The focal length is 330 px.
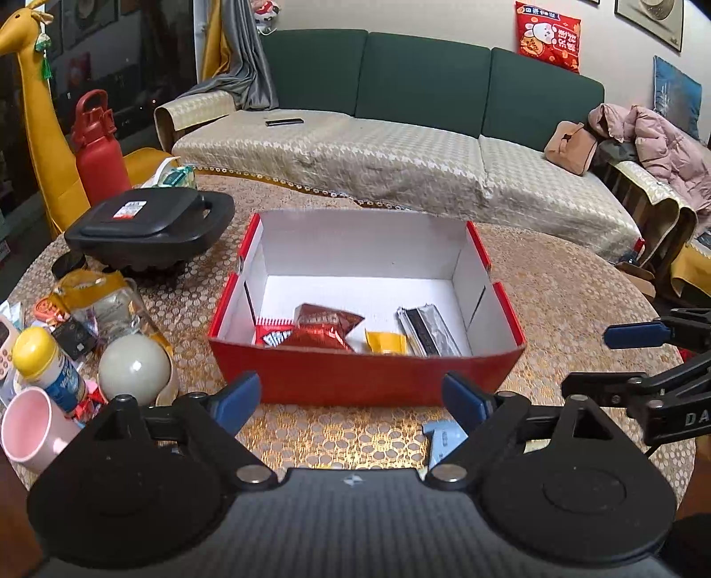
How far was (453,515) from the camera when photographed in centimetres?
4.8

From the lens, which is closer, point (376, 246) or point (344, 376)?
point (344, 376)

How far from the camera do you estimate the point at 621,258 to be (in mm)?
942

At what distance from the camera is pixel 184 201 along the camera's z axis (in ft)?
1.447

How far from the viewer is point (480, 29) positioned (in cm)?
117.2

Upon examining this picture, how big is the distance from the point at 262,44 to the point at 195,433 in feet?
6.411

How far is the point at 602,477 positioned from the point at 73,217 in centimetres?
126.0

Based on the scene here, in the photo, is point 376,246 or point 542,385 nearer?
point 542,385

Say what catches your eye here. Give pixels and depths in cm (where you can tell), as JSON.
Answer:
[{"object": "red-and-white wrapper", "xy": [271, 334]}, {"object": "silver packet", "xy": [427, 331], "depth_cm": 38.2}, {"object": "patterned tablecloth", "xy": [578, 320], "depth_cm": 43.6}, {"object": "dark red foil packet", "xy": [322, 331], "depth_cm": 30.2}, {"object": "small yellow packet", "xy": [385, 343], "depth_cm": 36.7}, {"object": "red box", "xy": [365, 376], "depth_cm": 27.9}]

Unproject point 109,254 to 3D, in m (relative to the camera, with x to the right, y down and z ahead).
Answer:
(-0.354, -0.062, 0.390)

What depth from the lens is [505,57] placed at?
1.153 metres

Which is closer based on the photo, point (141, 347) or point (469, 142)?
point (141, 347)

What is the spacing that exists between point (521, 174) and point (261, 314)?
1.043 meters

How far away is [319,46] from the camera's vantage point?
1.338 metres

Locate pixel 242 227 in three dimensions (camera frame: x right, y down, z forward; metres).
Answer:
(-0.198, -0.125, 0.573)

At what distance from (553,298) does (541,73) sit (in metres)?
1.384

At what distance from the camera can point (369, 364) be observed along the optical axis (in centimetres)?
26.4

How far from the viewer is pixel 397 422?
32.3cm
